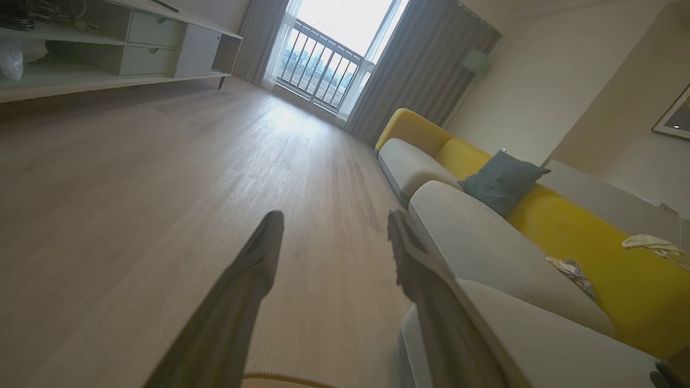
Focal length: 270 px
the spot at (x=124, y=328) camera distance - 0.531 m.
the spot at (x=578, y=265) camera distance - 1.177 m.
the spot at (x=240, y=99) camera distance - 2.404 m.
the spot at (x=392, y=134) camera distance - 2.885 m.
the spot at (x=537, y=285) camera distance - 0.922 m.
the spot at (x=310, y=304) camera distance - 0.820 m.
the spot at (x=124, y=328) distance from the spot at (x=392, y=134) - 2.699 m.
